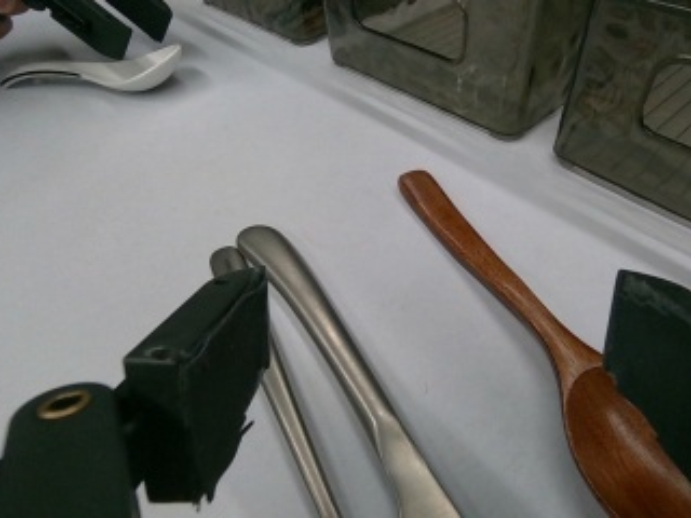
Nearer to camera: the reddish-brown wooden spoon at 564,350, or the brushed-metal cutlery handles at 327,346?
reddish-brown wooden spoon
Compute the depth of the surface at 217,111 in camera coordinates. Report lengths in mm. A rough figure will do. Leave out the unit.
289
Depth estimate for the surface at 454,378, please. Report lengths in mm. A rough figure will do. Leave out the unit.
151
